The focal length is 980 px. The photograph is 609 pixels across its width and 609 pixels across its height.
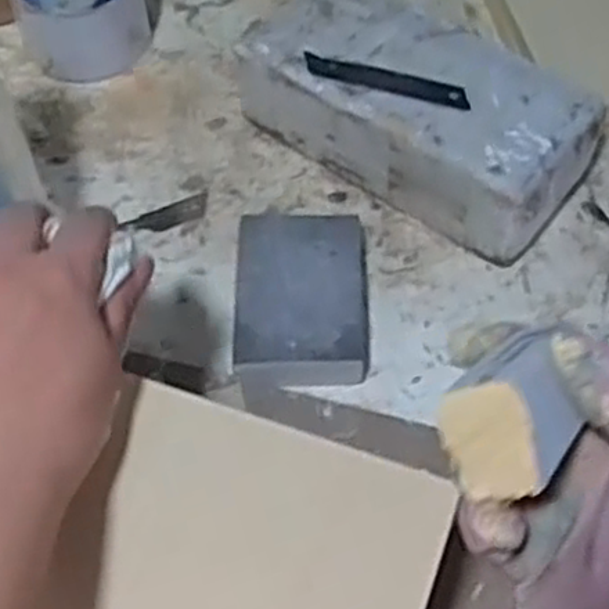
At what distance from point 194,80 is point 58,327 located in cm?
36.2

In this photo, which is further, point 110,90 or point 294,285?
point 110,90

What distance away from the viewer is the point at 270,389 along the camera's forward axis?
508mm

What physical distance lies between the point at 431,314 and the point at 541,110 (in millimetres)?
133

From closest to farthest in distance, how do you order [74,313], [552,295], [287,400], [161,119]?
1. [74,313]
2. [287,400]
3. [552,295]
4. [161,119]

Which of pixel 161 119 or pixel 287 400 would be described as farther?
pixel 161 119

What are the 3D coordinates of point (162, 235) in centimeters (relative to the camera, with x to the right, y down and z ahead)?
(-8.5, -4.1, 59.0)

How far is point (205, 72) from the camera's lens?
674 mm

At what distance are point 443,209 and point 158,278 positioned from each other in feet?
0.558

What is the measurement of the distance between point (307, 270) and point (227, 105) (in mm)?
169

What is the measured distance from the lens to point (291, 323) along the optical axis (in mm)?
523

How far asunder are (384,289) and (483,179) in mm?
86

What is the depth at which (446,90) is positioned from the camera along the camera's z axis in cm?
56.0

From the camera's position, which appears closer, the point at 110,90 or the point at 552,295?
the point at 552,295

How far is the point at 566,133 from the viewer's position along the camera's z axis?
21.54 inches

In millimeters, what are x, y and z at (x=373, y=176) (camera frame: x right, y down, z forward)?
(41, -77, 588)

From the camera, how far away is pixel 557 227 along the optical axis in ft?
1.927

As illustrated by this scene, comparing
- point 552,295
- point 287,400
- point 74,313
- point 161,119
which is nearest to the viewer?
point 74,313

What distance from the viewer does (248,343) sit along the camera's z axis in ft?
1.690

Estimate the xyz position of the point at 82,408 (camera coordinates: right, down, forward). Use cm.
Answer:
(-7.7, 3.6, 33.9)

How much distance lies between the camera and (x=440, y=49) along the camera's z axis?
589mm

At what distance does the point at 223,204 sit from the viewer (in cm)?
60.6

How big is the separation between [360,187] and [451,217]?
0.070 metres
